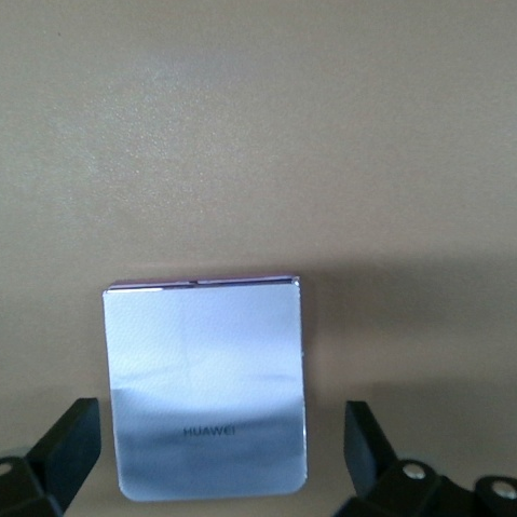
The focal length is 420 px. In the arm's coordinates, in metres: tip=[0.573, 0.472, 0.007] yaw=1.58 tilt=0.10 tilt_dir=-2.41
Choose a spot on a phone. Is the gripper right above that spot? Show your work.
Phone: at (205, 388)
Going straight down, the gripper lands at: (226, 411)
Error right in the picture ≈ -0.008 m
Error up in the picture ≈ 0.011 m
Picture right, in the arm's axes = (cos(yaw), sin(yaw)) = (cos(1.58), sin(1.58)) = (-0.009, 1.000)
Picture up, in the arm's axes = (-sin(yaw), cos(yaw)) = (-1.000, -0.009)
Move = error right × picture right + error up × picture up = -0.008 × (-0.009, 1.000) + 0.011 × (-1.000, -0.009) = (-0.011, -0.008) m
Goal = tip + move = (0.573, 0.472) + (-0.011, -0.008) = (0.562, 0.464) m
Length of the move = √((-0.011)² + (-0.008)²) = 0.014 m
Lined up (within 0.02 m)? 0.014 < 0.02, so yes
